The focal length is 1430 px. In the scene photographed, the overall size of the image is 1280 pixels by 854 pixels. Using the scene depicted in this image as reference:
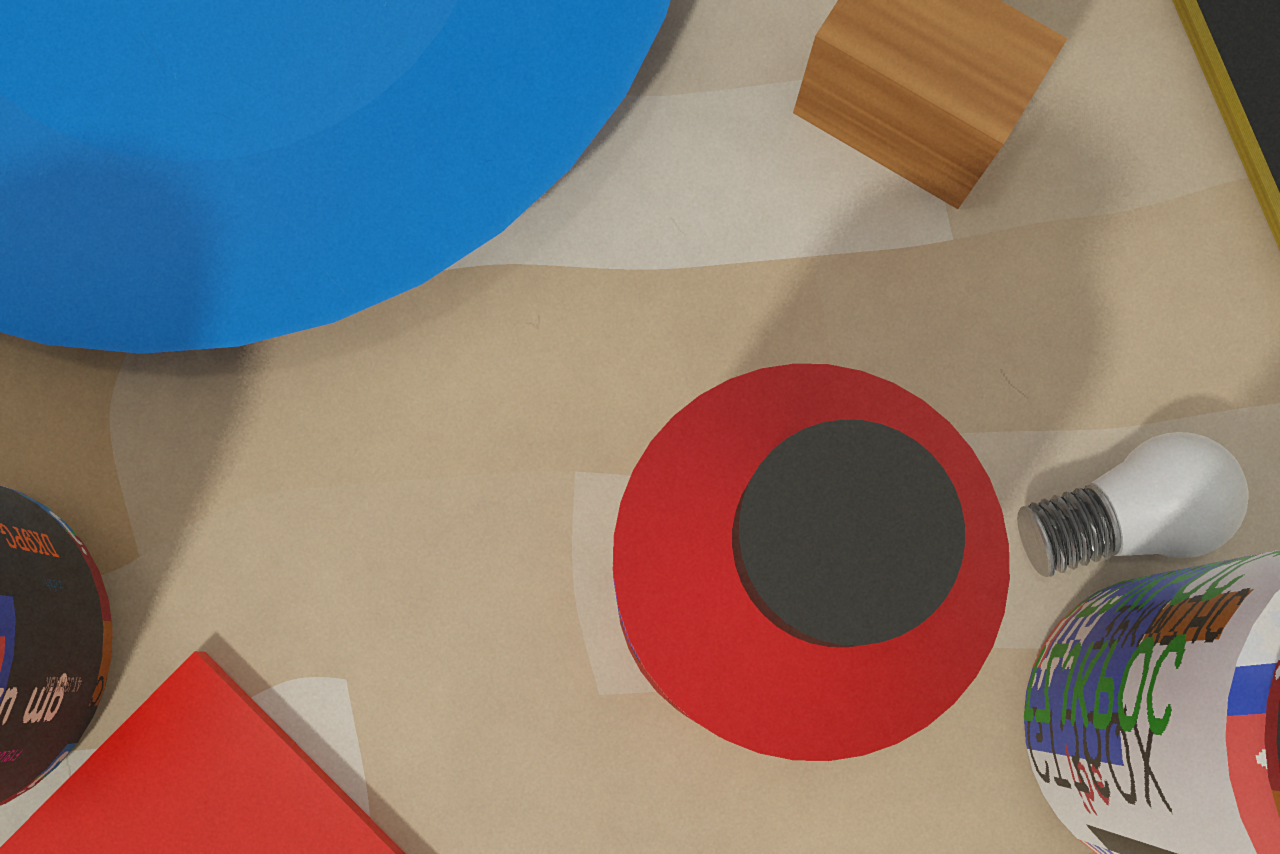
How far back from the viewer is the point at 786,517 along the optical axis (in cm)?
18.9

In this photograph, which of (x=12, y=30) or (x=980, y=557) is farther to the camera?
(x=12, y=30)

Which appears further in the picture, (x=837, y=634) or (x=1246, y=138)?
(x=1246, y=138)

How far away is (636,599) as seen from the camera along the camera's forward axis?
0.23 metres

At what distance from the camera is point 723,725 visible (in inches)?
8.82

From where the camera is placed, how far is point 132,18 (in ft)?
1.13

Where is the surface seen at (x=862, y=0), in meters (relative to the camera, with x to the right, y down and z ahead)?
(0.048, -0.091, 0.307)

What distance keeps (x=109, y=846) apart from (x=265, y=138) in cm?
16.4

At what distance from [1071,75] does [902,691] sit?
19.5 centimetres

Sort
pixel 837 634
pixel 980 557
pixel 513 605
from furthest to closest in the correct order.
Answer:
pixel 513 605 → pixel 980 557 → pixel 837 634

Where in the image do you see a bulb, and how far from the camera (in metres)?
(1142, 507), 0.307 metres

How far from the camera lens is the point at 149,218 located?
0.33m

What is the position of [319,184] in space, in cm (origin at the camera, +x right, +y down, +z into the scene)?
(-7.5, -5.7, 33.4)

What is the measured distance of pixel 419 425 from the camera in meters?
0.33

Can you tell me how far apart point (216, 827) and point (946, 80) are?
0.735 ft

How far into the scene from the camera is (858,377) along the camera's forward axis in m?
0.23

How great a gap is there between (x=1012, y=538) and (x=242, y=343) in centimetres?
17.9

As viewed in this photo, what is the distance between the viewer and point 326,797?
0.31m
